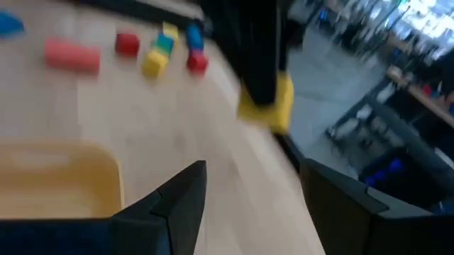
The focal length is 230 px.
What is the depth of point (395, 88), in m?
2.24
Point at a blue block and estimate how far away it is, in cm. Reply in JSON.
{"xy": [194, 38], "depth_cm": 48.9}
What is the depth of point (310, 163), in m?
0.10
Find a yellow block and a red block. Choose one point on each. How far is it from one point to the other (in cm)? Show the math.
Yellow block: pixel (157, 59), depth ≈ 36.1 cm
Red block: pixel (128, 42), depth ≈ 36.2 cm
Difference across the image ≈ 5.3 cm
Depth difference = 36.2 - 36.1 = 0.1 cm
Straight-line distance = √(difference across the image² + depth difference²) = √(5.3² + 0.1²) = 5.3 cm
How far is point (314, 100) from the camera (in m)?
3.00
